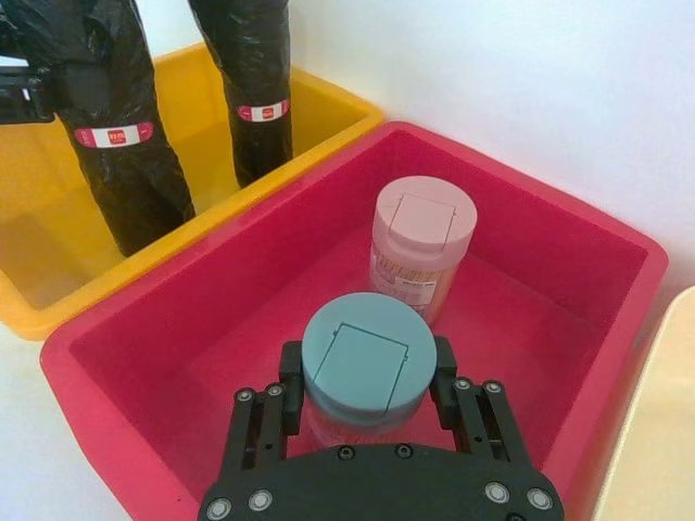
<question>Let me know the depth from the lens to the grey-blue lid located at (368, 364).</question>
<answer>149 mm</answer>
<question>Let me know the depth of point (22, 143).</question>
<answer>276 mm</answer>
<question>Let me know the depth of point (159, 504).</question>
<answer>130 mm</answer>
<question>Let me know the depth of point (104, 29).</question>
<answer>172 mm</answer>
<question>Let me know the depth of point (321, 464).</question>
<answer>97 mm</answer>
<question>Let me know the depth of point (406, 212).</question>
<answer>206 mm</answer>
